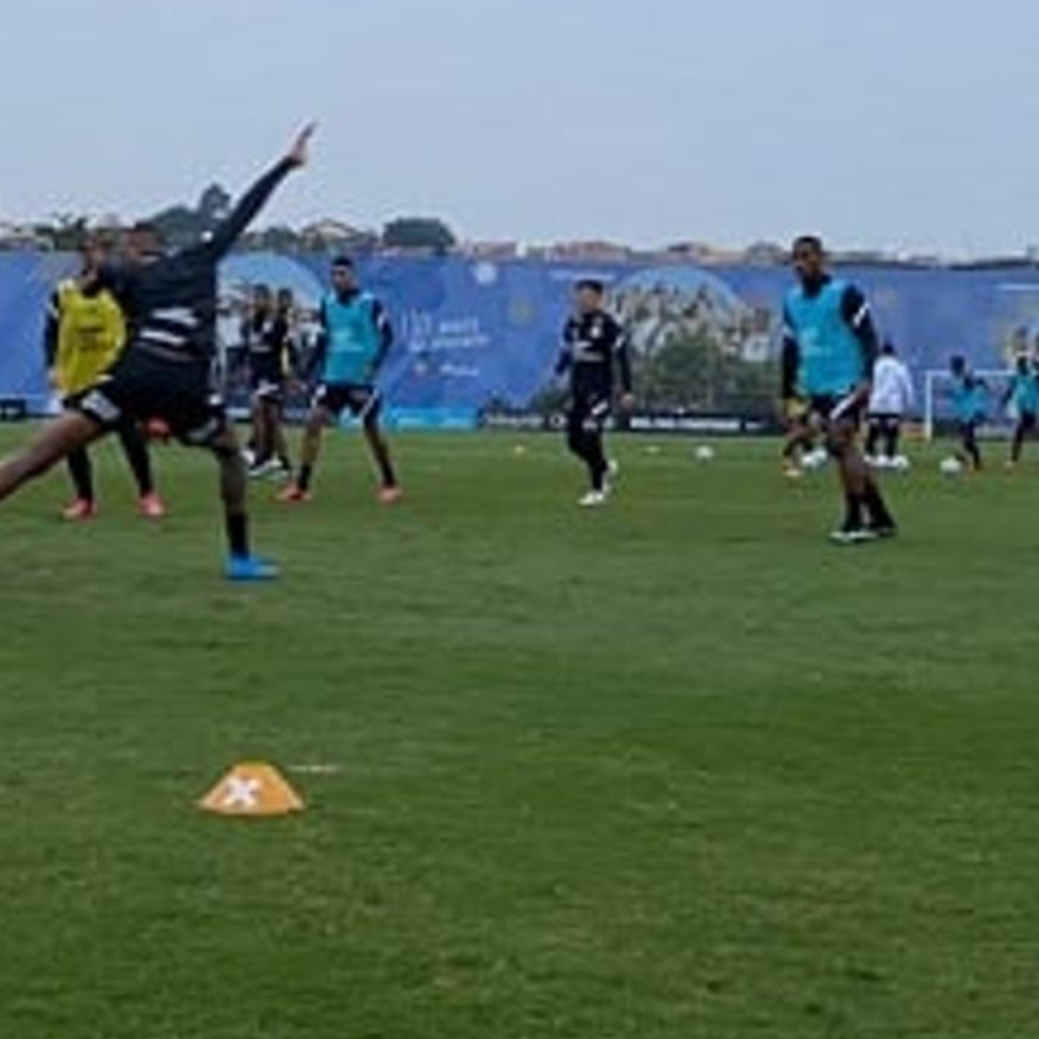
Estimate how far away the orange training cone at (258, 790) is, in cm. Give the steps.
Opposite edges: (199, 800), (304, 800)
Real span: about 26.4 cm
Apparent span = 304 - 199 = 105 px
Focal length: about 2530 px
Distance from the camera = focal length * real span / apparent span = 2530 * 26.4 / 105 = 636.1 cm
